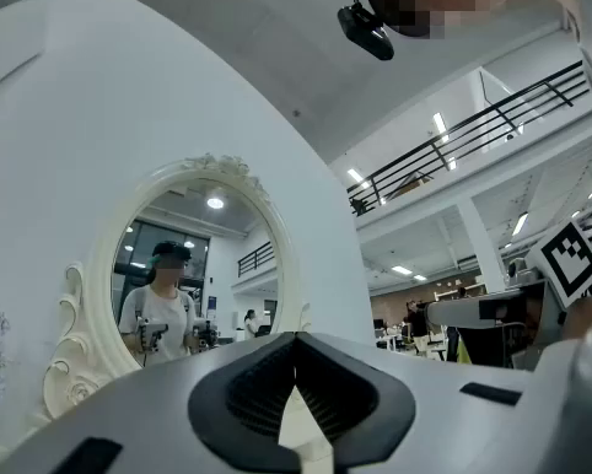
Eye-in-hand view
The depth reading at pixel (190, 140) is 0.49 meters.
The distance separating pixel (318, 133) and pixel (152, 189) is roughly 4.44 meters.
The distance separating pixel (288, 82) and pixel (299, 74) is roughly 0.29 meters.
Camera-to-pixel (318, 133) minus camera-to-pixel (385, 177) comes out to 0.88 meters.
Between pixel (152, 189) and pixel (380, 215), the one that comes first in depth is pixel (152, 189).
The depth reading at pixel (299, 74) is 3.07 meters.
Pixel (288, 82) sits 3.21 meters from the camera.
